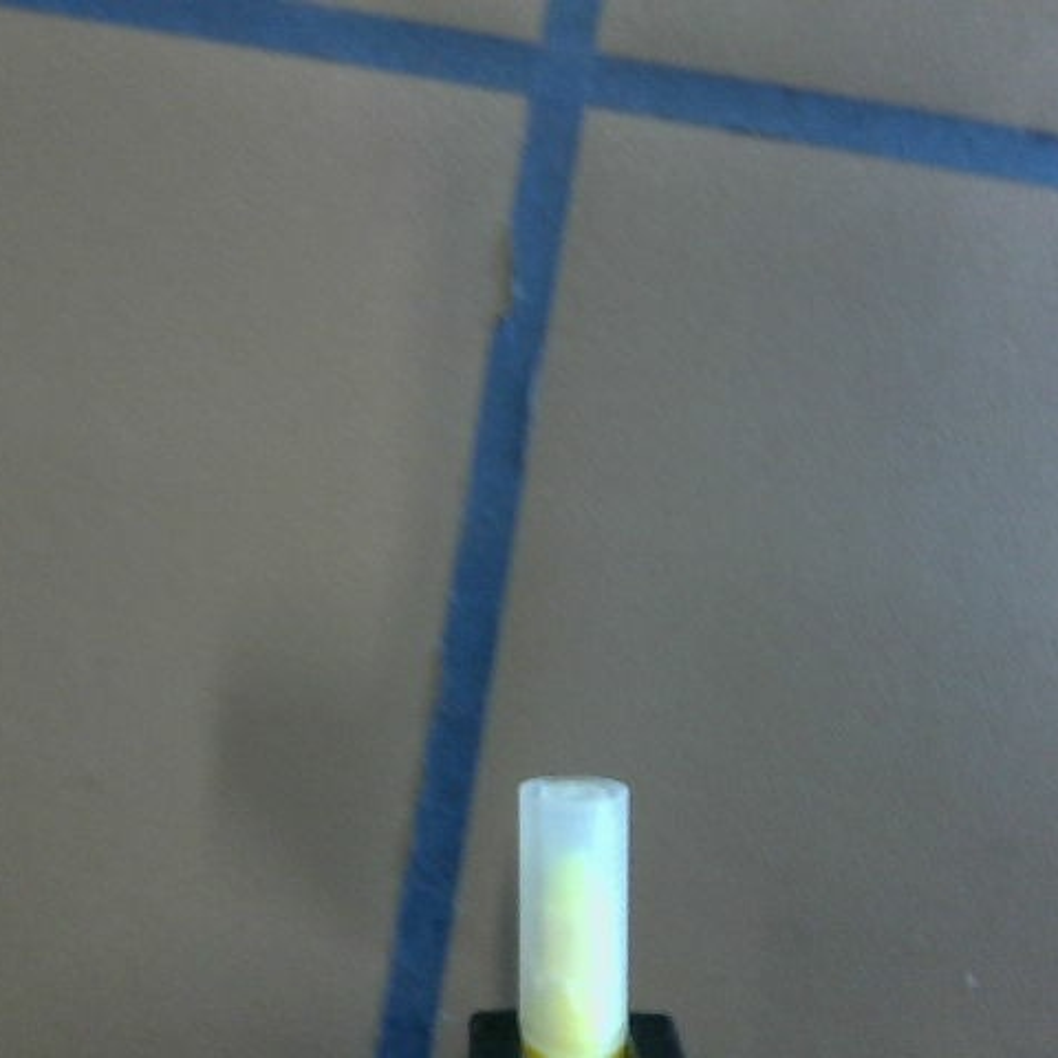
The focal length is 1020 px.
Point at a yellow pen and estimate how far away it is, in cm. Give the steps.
Position in the image: (571, 915)
Edges: (519, 918), (627, 918)
Size in the image = 627 − 519 = 108 px
Real size ≈ 1.5 cm
Distance = focal length × real size ÷ size in the image = 1020 × 1.5 ÷ 108 = 14.2 cm
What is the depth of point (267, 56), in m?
0.188
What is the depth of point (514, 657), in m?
0.183
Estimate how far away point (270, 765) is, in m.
0.182
